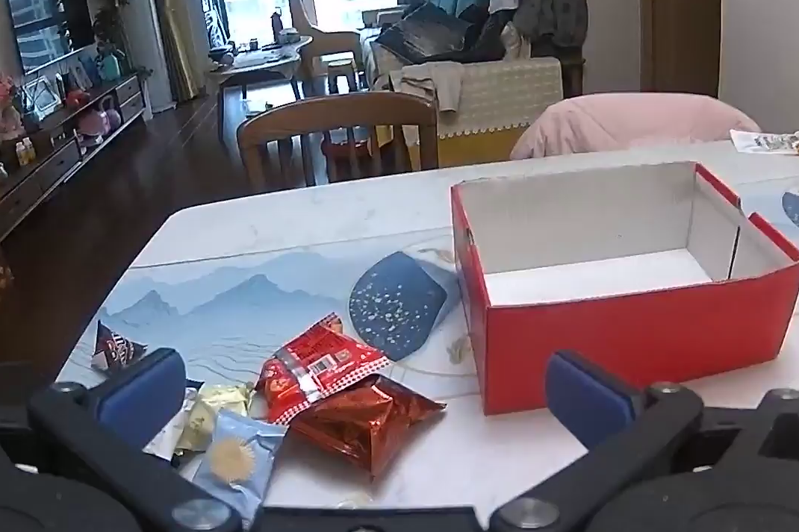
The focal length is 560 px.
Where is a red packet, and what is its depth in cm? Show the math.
Pixel: (323, 361)
Edges: (262, 395), (357, 341)
Size in the image = √((357 − 262)² + (395 − 341)²) = 109 px
Physical size ≈ 8.5 cm
Distance = focal length × physical size ÷ size in the image = 560 × 8.5 ÷ 109 = 43.7 cm
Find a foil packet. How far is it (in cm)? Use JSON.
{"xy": [236, 465], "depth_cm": 35.7}
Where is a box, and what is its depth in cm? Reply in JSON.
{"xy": [642, 270], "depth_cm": 54.6}
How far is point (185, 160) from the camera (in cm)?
348.7
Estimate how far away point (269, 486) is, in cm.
37.4
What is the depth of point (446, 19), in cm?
277.2
